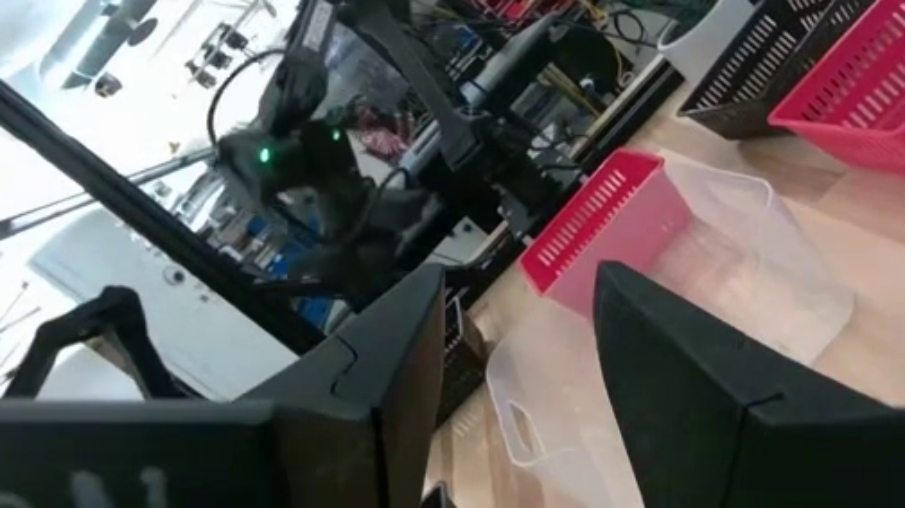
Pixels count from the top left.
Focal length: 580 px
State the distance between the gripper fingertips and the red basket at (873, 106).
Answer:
Around 38.3 centimetres.
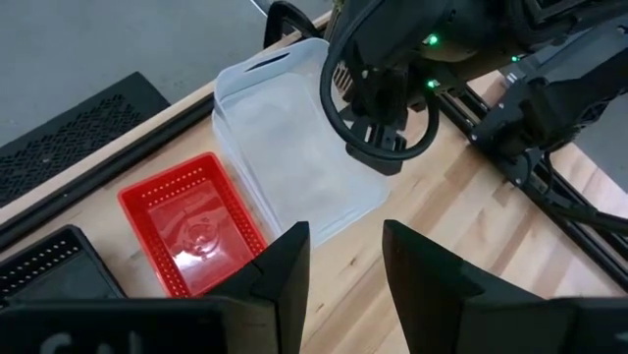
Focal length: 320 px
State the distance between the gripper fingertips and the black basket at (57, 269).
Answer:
Around 40.8 centimetres.
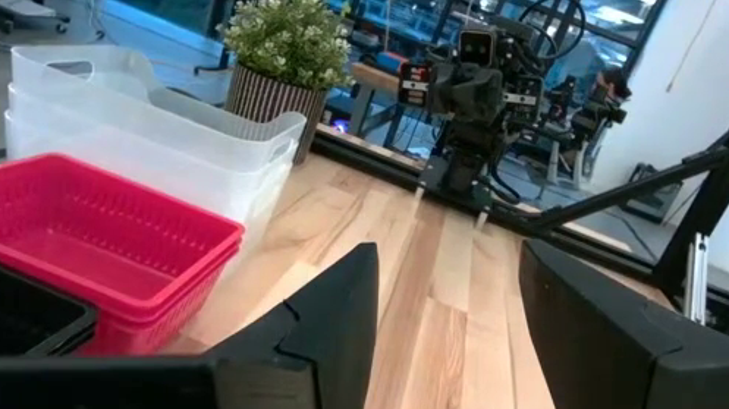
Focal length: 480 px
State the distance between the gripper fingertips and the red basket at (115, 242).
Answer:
Around 35.7 centimetres.
